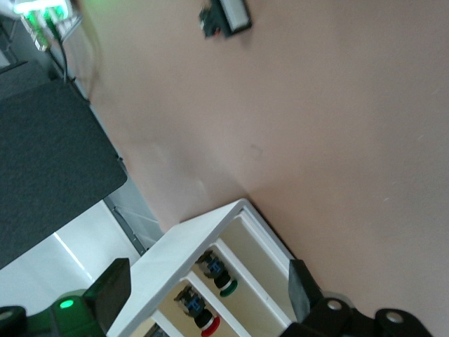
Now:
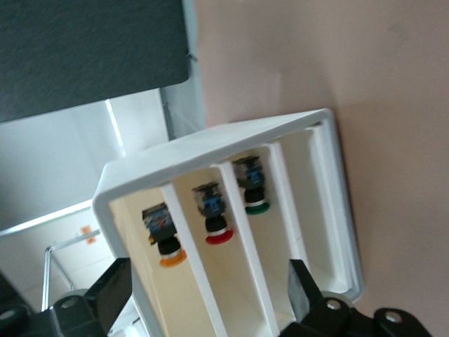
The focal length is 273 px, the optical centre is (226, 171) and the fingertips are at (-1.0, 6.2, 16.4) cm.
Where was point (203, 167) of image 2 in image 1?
[175, 284]
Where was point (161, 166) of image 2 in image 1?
[144, 300]
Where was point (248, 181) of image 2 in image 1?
[212, 272]
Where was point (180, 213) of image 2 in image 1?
[172, 327]
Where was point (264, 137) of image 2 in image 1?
[210, 240]
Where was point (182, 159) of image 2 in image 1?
[158, 287]
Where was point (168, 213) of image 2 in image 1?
[163, 331]
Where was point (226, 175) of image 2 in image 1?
[194, 281]
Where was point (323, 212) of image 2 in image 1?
[276, 267]
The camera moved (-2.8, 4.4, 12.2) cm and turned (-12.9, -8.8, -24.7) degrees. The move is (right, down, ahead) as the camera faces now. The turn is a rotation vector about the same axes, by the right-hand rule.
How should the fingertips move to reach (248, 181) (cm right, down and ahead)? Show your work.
In image 1: (212, 272)
Lens distortion: small
With the camera's turn undone = (212, 272) rotated by (12.9, 8.8, 24.7) degrees = (227, 202)
Disparity in x = 227 - 248 = -21 px
Pixels from centre = 227 - 226 = 1 px
Depth = (focal length * move right - pixels from centre * move ahead) / disparity = (273 * (-2.8) - 1 * 12.2) / (-21) = (-764.4 - 12.2) / (-21) = -776.6 / (-21) = 37.0 cm
Right of the camera = (x - centre x) * depth / focal length = (248 - 226) * 37.0 / 273 = 3.0 cm
Down from the camera = (y - centre y) * depth / focal length = (181 - 171) * 37.0 / 273 = 1.4 cm
From the fingertips = (right, down, depth) - fingertips = (3.0, 1.4, 37.0) - (-1.0, 6.2, 16.4) = (4.0, -4.8, 20.6) cm
Would the fingertips close on that exact spot? no
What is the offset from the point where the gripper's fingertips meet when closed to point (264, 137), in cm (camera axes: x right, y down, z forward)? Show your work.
In image 1: (210, 240)
Lens distortion: small
With the camera's turn undone = (210, 240) rotated by (12.9, 8.8, 24.7) degrees = (237, 175)
Disparity in y = 175 - 137 = 38 px
Pixels from centre = 175 - 171 = 4 px
Depth = (focal length * move down - pixels from centre * move ahead) / disparity = (273 * 4.4 - 4 * 12.2) / 38 = (1201.2 - 48.8) / 38 = 1152.4 / 38 = 30.3 cm
Right of the camera = (x - centre x) * depth / focal length = (264 - 226) * 30.3 / 273 = 4.2 cm
Down from the camera = (y - centre y) * depth / focal length = (137 - 171) * 30.3 / 273 = -3.8 cm
From the fingertips = (right, down, depth) - fingertips = (4.2, -3.8, 30.3) - (-1.0, 6.2, 16.4) = (5.2, -10.0, 13.9) cm
Would the fingertips close on that exact spot? no
